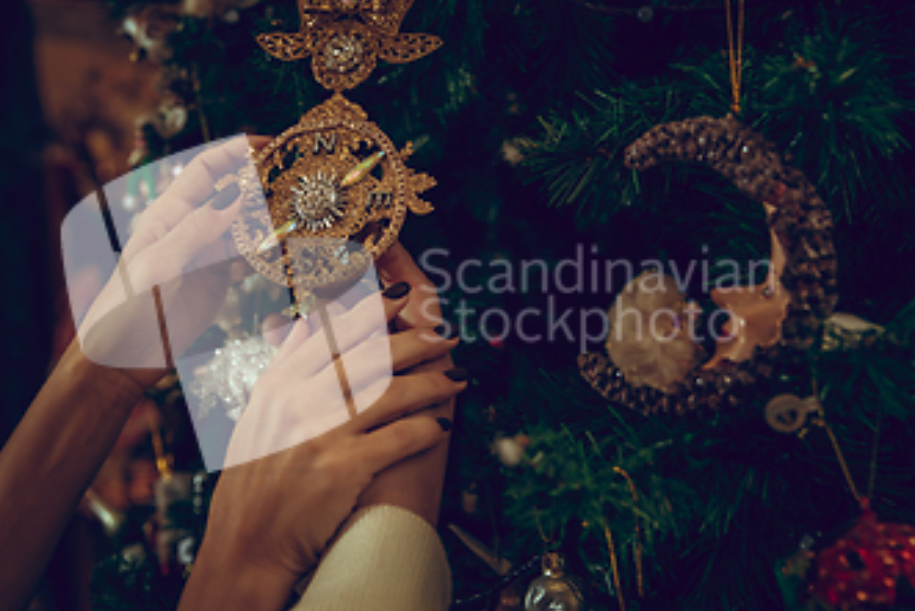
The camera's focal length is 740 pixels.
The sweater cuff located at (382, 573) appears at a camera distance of 412 mm.
